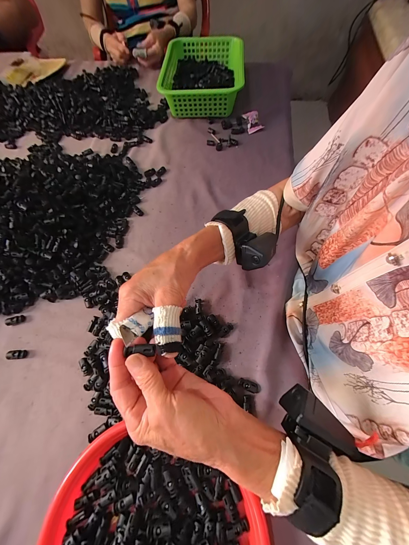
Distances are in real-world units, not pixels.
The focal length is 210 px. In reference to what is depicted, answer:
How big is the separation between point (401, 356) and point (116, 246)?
44.9 cm

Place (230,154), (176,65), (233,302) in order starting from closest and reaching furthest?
(233,302), (230,154), (176,65)

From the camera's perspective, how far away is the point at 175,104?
0.56 metres

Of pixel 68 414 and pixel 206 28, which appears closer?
pixel 68 414

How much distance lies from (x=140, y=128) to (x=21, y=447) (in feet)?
2.30

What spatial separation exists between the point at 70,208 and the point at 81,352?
28.0 cm

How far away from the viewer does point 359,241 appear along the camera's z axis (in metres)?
0.24

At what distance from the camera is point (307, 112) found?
1526 mm

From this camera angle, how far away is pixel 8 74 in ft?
2.19

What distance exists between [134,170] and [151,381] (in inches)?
19.10

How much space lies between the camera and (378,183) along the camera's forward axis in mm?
200

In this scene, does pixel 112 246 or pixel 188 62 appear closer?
pixel 112 246

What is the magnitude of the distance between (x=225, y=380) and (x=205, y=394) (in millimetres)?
140

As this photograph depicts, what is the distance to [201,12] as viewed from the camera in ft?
2.97

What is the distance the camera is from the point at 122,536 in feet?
0.80

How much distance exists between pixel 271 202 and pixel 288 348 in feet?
0.76

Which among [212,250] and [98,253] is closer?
[212,250]

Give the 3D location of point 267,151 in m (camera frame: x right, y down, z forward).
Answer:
(0.165, -0.317, 0.558)

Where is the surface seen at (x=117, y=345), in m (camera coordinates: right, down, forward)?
(-0.078, 0.065, 0.189)

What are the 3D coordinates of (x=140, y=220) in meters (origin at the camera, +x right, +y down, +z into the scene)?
(-0.139, -0.113, 0.463)

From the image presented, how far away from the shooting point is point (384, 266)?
202mm

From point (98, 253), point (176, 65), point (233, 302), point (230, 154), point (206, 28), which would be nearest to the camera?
point (233, 302)

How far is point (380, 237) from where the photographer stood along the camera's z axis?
0.20 metres
